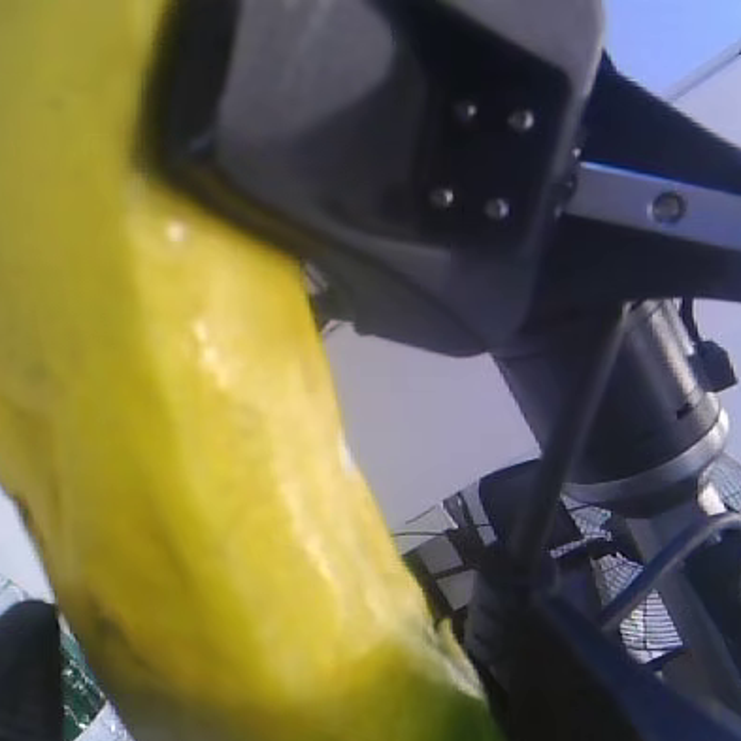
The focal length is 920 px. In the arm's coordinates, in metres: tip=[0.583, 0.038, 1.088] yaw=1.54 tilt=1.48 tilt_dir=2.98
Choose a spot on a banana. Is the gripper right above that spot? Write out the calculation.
Banana: pixel (132, 347)
Going straight down, the gripper lands at: (288, 665)
Error right in the picture ≈ -0.049 m
Error up in the picture ≈ -0.010 m (measured parallel to the ground, though from here the point appears above the landing spot)
Picture right, in the arm's axes = (cos(yaw), sin(yaw)) = (cos(1.54), sin(1.54)) = (0.031, 1.000)
Picture up, in the arm's axes = (-sin(yaw), cos(yaw)) = (-1.000, 0.031)
Move = error right · picture right + error up · picture up = -0.049 · (0.031, 1.000) + (-0.010) · (-1.000, 0.031) = (0.008, -0.049) m
Goal = tip + move = (0.583, 0.038) + (0.008, -0.049) = (0.591, -0.011) m
Length of the move = √(0.008² + (-0.049)²) = 0.050 m
Lined up (within 0.02 m)? 0.050 ≥ 0.02, so no
